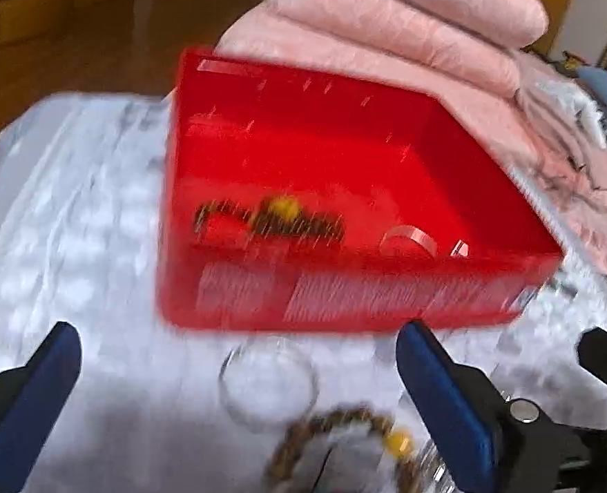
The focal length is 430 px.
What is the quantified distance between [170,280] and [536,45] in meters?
3.71

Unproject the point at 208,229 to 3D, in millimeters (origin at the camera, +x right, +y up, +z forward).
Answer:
(-59, 10, 261)

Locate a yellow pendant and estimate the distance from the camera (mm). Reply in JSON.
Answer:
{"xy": [288, 208], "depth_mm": 277}

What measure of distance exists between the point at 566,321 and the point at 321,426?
0.785 feet

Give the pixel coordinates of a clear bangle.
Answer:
(270, 382)

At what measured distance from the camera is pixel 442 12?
801 mm

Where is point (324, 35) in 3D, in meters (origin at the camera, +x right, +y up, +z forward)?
(0.057, 0.453, 0.841)

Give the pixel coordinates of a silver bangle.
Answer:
(408,241)

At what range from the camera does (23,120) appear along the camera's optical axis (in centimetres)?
35.3

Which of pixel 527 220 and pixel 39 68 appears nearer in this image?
pixel 527 220

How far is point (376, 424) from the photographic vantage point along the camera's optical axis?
19.1cm

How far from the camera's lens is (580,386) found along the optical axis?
0.25 m

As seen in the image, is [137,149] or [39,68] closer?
[137,149]

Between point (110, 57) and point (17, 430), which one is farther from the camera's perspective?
point (110, 57)

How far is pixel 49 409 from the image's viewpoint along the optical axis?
0.266 ft

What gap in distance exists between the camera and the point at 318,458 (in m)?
0.18

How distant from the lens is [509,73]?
0.87 meters

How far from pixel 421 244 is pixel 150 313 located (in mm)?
204

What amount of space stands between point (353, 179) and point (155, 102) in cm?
19.3

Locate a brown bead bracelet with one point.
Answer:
(342, 476)

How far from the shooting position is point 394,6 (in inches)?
31.55

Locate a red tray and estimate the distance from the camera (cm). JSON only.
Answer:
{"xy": [342, 296], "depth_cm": 20.3}
